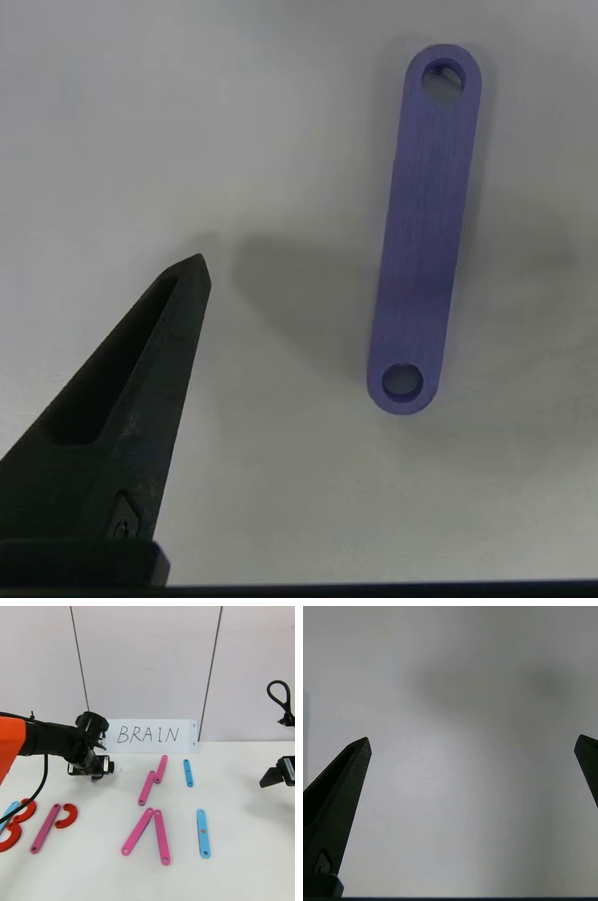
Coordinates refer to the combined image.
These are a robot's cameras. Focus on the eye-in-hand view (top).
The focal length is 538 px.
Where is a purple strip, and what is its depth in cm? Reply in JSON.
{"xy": [426, 233], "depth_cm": 12.8}
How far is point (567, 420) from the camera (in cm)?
14.1
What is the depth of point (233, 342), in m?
0.140
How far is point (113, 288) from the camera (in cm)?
13.9
